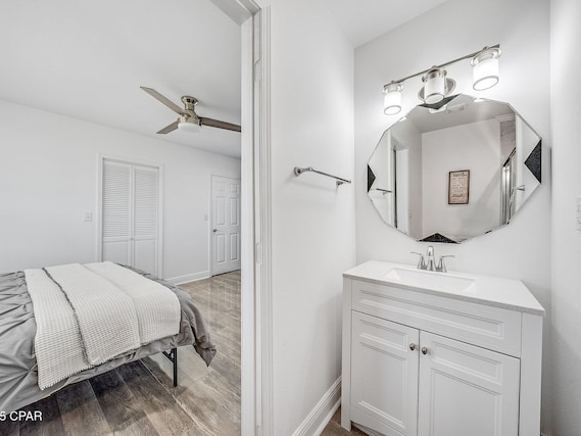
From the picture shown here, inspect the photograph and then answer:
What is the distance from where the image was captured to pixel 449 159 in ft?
4.63

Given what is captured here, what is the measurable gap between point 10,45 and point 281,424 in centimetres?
318

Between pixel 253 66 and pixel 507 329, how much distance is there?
1514mm

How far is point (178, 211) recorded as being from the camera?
13.6 ft

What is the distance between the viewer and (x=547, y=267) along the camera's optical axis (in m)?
1.14

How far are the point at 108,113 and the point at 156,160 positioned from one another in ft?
3.21

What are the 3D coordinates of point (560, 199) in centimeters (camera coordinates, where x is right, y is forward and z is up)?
(124, 101, 8)

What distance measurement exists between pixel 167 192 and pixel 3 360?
3.22 metres

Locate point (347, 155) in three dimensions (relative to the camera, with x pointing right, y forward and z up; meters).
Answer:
(0.44, 1.70, 0.47)

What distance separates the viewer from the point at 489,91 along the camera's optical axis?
1.28 m

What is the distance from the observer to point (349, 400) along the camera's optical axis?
128cm

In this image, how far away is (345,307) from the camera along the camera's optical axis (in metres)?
1.29

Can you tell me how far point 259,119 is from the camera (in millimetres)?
992

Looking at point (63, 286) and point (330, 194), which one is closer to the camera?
point (330, 194)

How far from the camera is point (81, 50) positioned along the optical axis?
6.00 feet

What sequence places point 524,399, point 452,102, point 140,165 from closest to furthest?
point 524,399
point 452,102
point 140,165

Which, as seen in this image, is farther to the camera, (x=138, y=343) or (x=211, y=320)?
(x=211, y=320)

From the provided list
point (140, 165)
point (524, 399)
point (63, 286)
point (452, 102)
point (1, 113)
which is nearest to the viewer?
point (524, 399)

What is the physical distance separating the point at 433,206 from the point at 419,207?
83 millimetres

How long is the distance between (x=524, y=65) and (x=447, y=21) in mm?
535

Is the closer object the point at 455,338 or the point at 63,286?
the point at 455,338

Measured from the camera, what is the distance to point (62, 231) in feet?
9.83

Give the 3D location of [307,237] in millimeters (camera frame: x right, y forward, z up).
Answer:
(100, 1276, -110)
